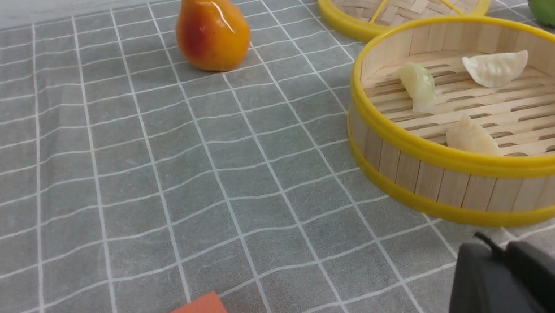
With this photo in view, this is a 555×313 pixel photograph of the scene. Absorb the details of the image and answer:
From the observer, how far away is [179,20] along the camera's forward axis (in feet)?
1.740

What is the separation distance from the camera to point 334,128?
487 millimetres

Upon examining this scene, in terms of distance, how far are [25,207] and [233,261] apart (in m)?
0.184

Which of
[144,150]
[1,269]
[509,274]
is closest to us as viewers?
[509,274]

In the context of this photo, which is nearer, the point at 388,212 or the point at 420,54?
the point at 388,212

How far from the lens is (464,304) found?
0.350 ft

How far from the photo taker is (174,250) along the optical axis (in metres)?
0.386

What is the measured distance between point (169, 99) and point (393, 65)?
23.1 cm

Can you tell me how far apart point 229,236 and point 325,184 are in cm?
9.3

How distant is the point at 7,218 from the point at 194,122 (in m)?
0.177

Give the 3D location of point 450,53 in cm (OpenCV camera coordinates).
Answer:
(17.7, -10.6, 51.7)

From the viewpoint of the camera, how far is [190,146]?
0.474 metres

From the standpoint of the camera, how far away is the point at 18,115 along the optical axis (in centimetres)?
52.5

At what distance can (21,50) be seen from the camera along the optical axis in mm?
622

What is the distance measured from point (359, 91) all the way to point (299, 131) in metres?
0.084

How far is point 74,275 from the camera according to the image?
37.3 cm

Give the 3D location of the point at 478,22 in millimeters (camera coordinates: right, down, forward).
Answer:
(198, -132, 496)

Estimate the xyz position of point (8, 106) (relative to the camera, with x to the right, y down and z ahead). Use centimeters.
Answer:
(-27.6, -5.2, 53.8)

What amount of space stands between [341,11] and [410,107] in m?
0.217

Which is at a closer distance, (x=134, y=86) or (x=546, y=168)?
(x=546, y=168)

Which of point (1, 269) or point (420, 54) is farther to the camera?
point (420, 54)

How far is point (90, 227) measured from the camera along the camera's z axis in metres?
0.405

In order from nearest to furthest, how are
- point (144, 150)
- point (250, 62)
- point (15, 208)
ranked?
point (15, 208)
point (144, 150)
point (250, 62)
